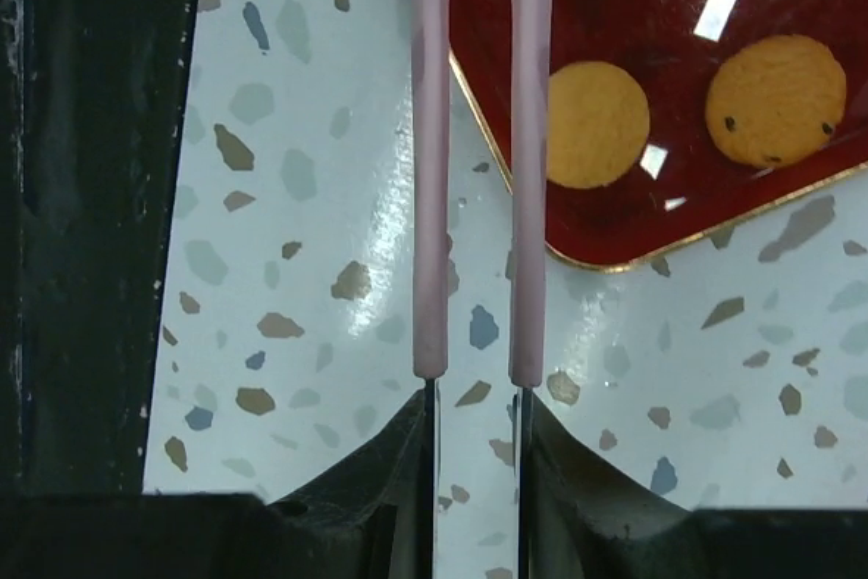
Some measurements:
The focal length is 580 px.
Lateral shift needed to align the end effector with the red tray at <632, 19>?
2.0 inches right.

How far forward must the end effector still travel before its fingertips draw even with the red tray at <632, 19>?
Roughly 4.6 inches.

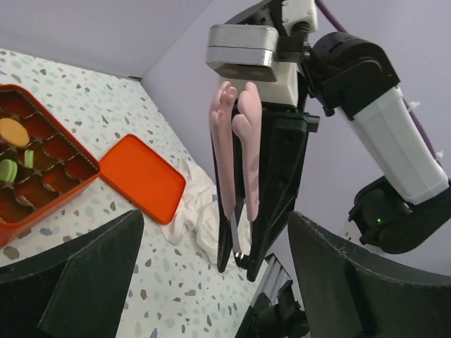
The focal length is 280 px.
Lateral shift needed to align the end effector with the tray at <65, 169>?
9.3 inches left.

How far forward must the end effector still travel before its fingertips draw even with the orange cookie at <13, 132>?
Roughly 8.1 inches.

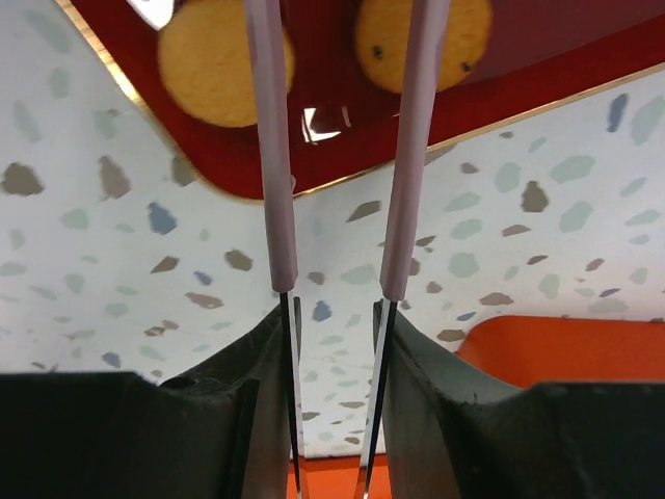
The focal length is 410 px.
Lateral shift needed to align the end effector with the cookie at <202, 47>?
1.7 inches left.

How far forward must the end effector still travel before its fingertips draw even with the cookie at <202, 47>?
Roughly 2.0 inches.

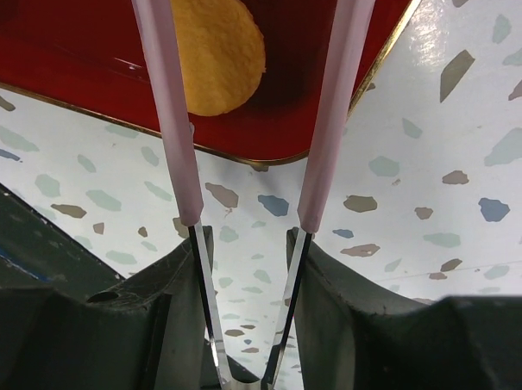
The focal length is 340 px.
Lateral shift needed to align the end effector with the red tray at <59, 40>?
2.7 inches left.

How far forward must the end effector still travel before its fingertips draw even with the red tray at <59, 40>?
Roughly 1.5 inches.

